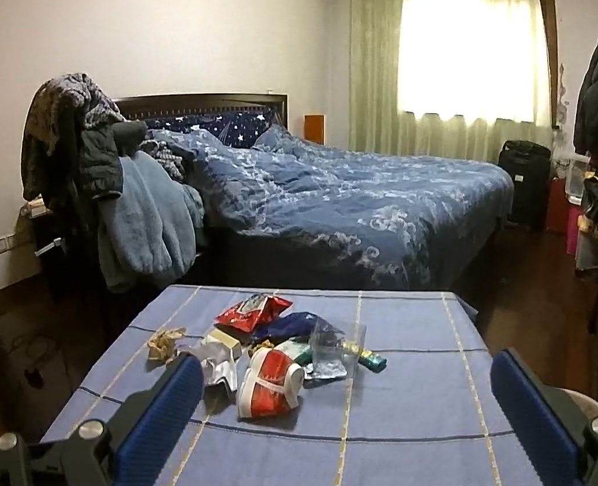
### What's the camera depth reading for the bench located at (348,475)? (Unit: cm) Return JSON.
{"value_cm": 28.5}

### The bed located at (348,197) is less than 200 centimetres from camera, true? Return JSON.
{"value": true}

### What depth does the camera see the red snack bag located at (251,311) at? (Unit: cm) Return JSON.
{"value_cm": 55.2}

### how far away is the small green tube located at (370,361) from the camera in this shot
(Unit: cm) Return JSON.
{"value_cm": 44.4}

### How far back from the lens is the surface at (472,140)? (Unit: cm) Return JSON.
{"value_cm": 290.3}

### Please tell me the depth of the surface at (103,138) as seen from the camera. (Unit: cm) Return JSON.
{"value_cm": 82.9}

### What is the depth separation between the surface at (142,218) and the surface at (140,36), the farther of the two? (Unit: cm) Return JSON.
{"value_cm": 118.5}

